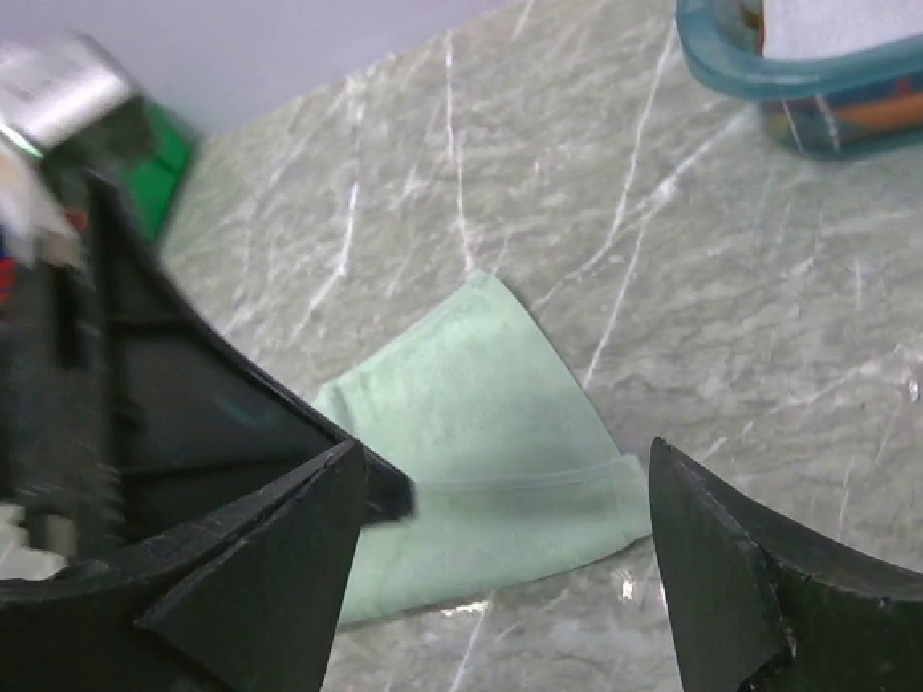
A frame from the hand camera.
how far do I still have to push forward to be even with the green towel at (530, 493)
Answer:
92 mm
how far do I still have to push forward to be even with the plain whitish towel at (800, 28)
Answer:
282 mm
From the wrist camera view, is the plain whitish towel at (800, 28) on the gripper's left side? True or false?
Answer:
false
